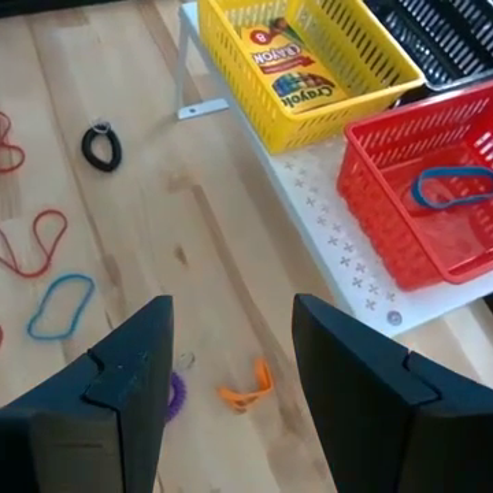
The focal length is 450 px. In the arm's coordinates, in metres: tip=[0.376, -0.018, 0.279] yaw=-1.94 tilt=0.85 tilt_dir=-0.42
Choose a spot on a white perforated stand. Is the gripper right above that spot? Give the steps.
White perforated stand: pixel (340, 260)
Going straight down, the gripper lands at: (191, 431)
Error right in the image ≈ 0.091 m
Error up in the image ≈ 0.093 m
Image right, in the arm's axes = (cos(yaw), sin(yaw)) = (cos(-1.94), sin(-1.94)) = (-0.361, -0.933)
Image up, in the arm's axes = (-sin(yaw), cos(yaw)) = (0.933, -0.361)
Move = error right × image right + error up × image up = 0.091 × (-0.361, -0.933) + 0.093 × (0.933, -0.361) = (0.054, -0.118) m
New position = tip + move = (0.376, -0.018) + (0.054, -0.118) = (0.430, -0.136) m
Length of the move = √(0.054² + (-0.118)²) = 0.130 m
Lined up (within 0.02 m)? 0.130 ≥ 0.02, so no
